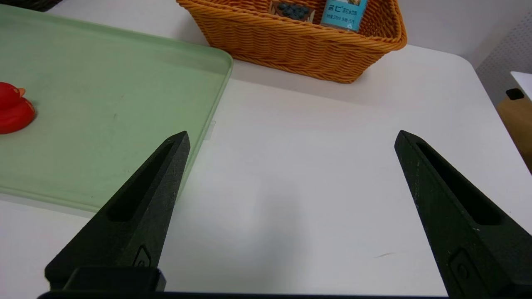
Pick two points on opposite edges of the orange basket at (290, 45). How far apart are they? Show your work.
Real span ≈ 25.9 cm
Edges: (208, 41), (406, 41)
Span in pixels = 406 - 208 = 198 px
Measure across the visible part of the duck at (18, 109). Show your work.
Real span ≈ 4.2 cm
Edges: (18, 88), (18, 130)
Span in pixels = 130 - 88 = 42 px
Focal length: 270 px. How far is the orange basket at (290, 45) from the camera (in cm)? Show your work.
Distance = focal length * real span / span in pixels = 270 * 25.9 / 198 = 35.3 cm
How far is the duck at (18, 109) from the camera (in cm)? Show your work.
Distance = focal length * real span / span in pixels = 270 * 4.2 / 42 = 27.0 cm
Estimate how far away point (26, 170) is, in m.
0.25
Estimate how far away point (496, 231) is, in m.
0.07
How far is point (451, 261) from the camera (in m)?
0.08
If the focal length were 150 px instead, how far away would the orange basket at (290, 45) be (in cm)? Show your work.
Distance = focal length * real span / span in pixels = 150 * 25.9 / 198 = 19.6 cm
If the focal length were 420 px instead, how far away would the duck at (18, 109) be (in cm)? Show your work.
Distance = focal length * real span / span in pixels = 420 * 4.2 / 42 = 42.0 cm
